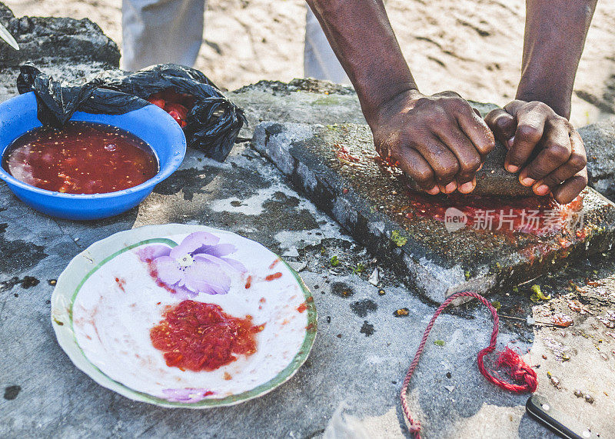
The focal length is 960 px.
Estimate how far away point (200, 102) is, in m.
1.405
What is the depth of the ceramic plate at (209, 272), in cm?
108.3
